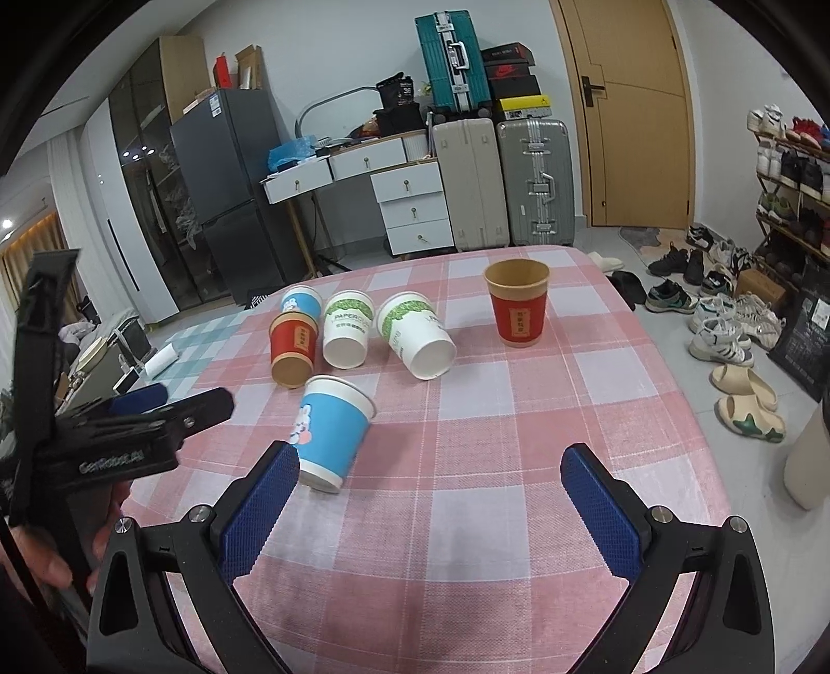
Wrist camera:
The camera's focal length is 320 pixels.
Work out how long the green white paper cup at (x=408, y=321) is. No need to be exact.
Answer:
10 cm.
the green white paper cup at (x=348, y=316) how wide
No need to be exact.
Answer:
6 cm.
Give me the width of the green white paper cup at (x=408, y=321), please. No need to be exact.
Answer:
6 cm.
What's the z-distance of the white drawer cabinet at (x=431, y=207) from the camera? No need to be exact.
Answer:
155 cm.
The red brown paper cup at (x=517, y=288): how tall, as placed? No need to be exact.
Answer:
8 cm.
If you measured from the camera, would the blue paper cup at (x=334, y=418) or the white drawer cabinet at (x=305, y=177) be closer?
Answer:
The blue paper cup.
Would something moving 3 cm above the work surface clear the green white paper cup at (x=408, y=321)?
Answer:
Nope.
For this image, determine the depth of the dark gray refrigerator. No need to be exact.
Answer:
124 cm.
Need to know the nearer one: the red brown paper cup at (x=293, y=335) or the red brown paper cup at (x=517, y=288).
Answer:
The red brown paper cup at (x=517, y=288).
